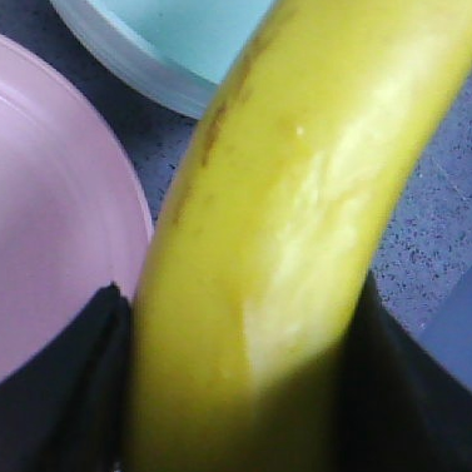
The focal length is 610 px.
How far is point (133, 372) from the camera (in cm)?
10.7
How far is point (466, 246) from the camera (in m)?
0.350
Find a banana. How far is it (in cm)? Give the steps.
Position in the image: (312, 135)
Edge pixels: (181, 167), (377, 243)
Size in the image = √((377 − 181)² + (243 − 167)²) = 210 px
Real size ≈ 3.7 cm
Depth = focal length × real size / size in the image = 610 × 3.7 / 210 = 10.7 cm
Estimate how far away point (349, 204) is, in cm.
10.2
